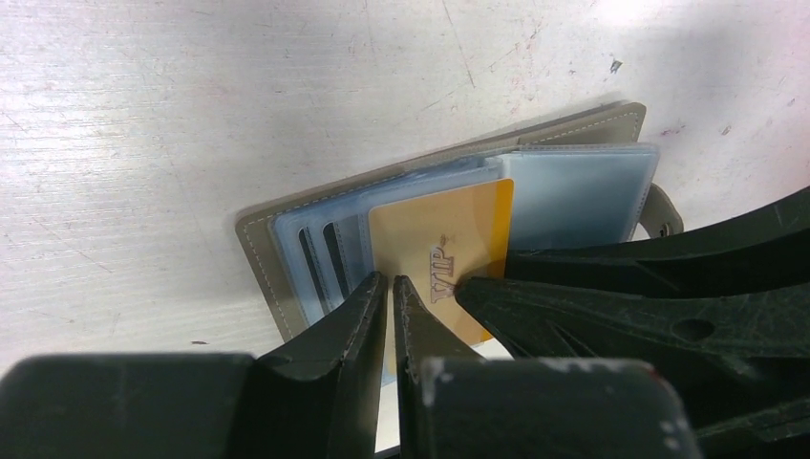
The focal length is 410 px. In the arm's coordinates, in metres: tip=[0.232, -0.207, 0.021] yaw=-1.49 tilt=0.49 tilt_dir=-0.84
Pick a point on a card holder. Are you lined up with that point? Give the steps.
Card holder: pixel (257, 240)
Going straight down, the gripper lands at: (374, 257)
Error right in the picture ≈ -0.040 m
Error up in the picture ≈ 0.020 m
Picture right, in the arm's axes = (cos(yaw), sin(yaw)) = (cos(-1.49), sin(-1.49)) = (0.081, -0.997)
Picture up, in the arm's axes = (-sin(yaw), cos(yaw)) = (0.997, 0.081)
Move = error right × picture right + error up × picture up = -0.040 × (0.081, -0.997) + 0.020 × (0.997, 0.081) = (0.017, 0.042) m
Target = tip + move = (0.232, -0.207) + (0.017, 0.042) = (0.249, -0.165) m
Length of the move = √(0.017² + 0.042²) = 0.045 m
Lined up (within 0.02 m)? 0.045 ≥ 0.02, so no
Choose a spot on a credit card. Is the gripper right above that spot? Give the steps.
Credit card: pixel (442, 229)
Going straight down, the gripper lands at: (374, 257)
Error right in the picture ≈ 0.022 m
Error up in the picture ≈ 0.015 m
Picture right, in the arm's axes = (cos(yaw), sin(yaw)) = (cos(-1.49), sin(-1.49)) = (0.081, -0.997)
Picture up, in the arm's axes = (-sin(yaw), cos(yaw)) = (0.997, 0.081)
Move = error right × picture right + error up × picture up = 0.022 × (0.081, -0.997) + 0.015 × (0.997, 0.081) = (0.017, -0.021) m
Target = tip + move = (0.232, -0.207) + (0.017, -0.021) = (0.249, -0.228) m
Length of the move = √(0.017² + (-0.021)²) = 0.027 m
Lined up (within 0.02 m)? 0.027 ≥ 0.02, so no
